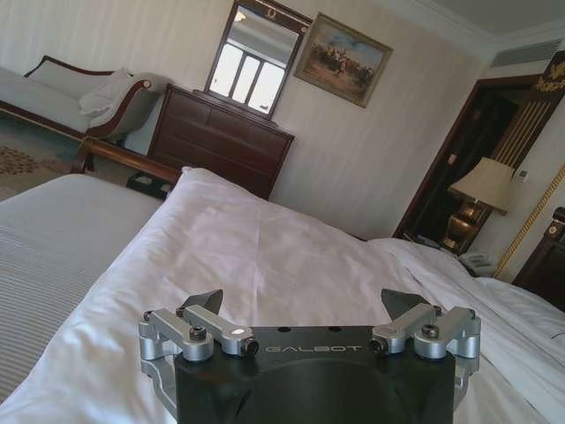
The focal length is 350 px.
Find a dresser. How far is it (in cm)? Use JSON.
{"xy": [203, 132], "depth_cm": 297.7}
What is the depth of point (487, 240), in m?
2.599
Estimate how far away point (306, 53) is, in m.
3.268
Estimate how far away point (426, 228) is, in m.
3.745
